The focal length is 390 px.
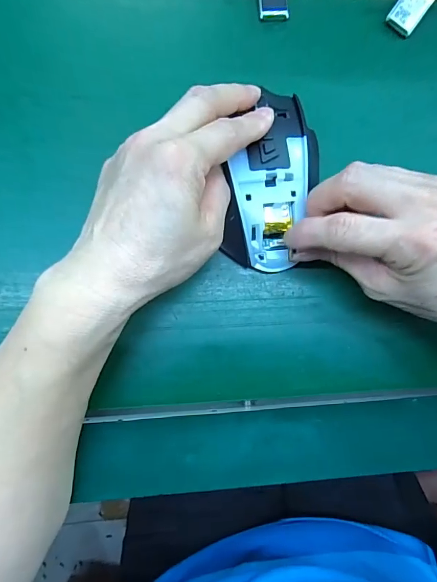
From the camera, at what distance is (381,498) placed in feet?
1.319

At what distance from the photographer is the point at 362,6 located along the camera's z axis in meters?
0.287

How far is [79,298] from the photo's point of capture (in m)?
0.187

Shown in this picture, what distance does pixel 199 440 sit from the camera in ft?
0.803

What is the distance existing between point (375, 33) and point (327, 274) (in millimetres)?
181

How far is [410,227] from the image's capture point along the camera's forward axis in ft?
0.610

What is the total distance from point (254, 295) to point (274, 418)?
0.083 m

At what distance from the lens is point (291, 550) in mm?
324

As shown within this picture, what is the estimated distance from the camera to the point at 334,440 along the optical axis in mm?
255

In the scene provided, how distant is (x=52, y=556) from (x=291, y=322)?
108.3 cm

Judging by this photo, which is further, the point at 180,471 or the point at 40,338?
the point at 180,471

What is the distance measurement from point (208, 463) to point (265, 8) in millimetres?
308

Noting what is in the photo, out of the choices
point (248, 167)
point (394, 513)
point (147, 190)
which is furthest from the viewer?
point (394, 513)

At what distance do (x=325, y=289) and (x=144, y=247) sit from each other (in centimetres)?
13.8

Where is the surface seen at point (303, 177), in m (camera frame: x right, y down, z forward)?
(0.052, -0.068, 0.238)

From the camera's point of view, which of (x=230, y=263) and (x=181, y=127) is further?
(x=230, y=263)

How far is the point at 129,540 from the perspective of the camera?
0.406 metres

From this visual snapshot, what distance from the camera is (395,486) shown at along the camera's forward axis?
0.410m

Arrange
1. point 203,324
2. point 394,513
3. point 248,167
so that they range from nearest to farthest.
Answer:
point 248,167
point 203,324
point 394,513

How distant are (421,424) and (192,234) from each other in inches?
8.20

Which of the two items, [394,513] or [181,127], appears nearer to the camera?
[181,127]

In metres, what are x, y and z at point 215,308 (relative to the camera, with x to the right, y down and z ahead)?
(-0.001, 0.012, 0.261)

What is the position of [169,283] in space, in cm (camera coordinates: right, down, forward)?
(-2.5, -0.4, 20.4)
